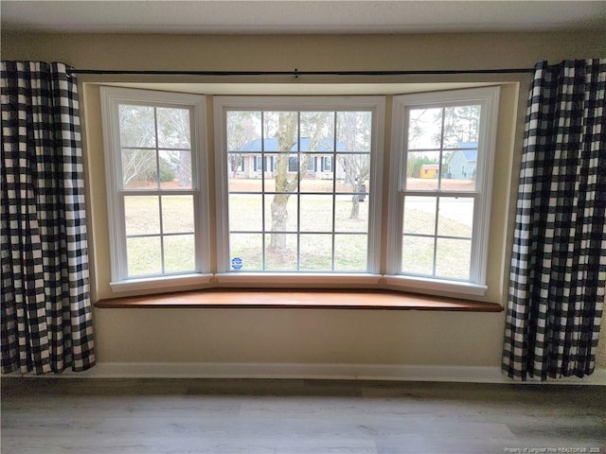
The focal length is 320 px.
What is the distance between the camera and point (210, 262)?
2408 millimetres

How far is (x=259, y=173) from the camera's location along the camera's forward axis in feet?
7.76

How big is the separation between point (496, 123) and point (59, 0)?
259 cm

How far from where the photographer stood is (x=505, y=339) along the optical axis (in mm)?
2102

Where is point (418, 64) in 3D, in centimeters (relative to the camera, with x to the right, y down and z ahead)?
(73, -103, 200)

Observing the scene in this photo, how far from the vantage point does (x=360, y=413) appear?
188 cm

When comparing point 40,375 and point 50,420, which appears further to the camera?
point 40,375

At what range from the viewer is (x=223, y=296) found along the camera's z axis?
227 cm

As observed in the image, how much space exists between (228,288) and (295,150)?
115 cm

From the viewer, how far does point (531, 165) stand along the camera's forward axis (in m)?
1.87

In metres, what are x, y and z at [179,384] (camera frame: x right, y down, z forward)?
(-0.84, 1.07, 2.15)

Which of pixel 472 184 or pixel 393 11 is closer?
pixel 393 11

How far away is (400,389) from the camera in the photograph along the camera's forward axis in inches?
83.0

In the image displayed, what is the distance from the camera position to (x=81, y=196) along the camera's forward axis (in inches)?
79.3

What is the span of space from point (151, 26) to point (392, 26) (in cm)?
144

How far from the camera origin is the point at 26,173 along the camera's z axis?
1859 mm

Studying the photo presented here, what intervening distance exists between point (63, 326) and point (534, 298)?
301 centimetres

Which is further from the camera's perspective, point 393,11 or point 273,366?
point 273,366

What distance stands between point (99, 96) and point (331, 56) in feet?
5.01

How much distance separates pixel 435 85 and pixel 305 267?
61.0 inches

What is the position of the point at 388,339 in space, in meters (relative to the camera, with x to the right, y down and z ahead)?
(0.60, 0.78, 2.21)
